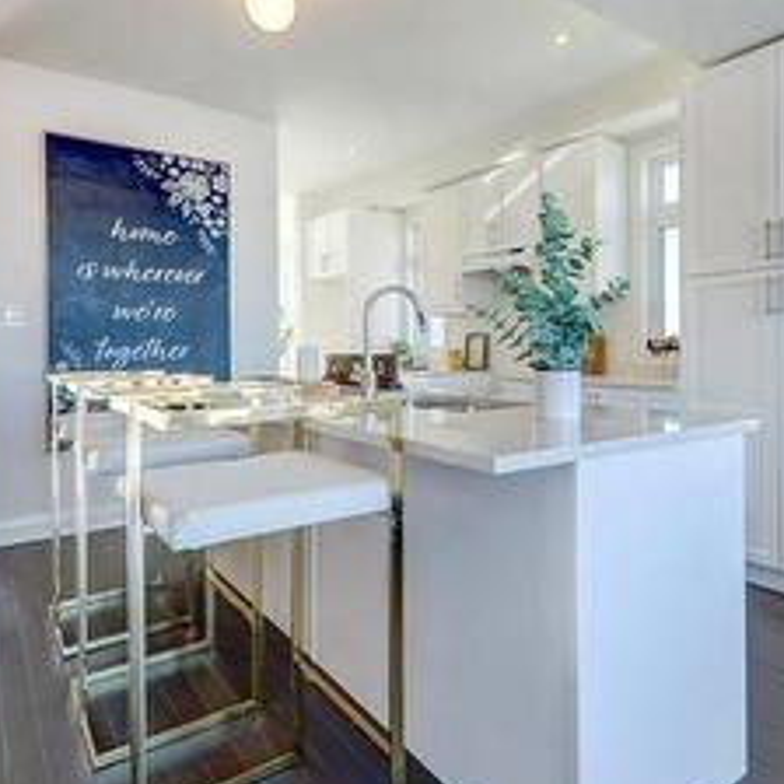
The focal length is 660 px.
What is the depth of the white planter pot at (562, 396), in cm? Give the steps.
Opposite edges: (559, 370), (559, 421)
True size ≈ 11.7 cm
Apparent size = 421 − 370 = 51 px
Distance = focal length × true size ÷ apparent size = 660 × 11.7 ÷ 51 = 151.4 cm
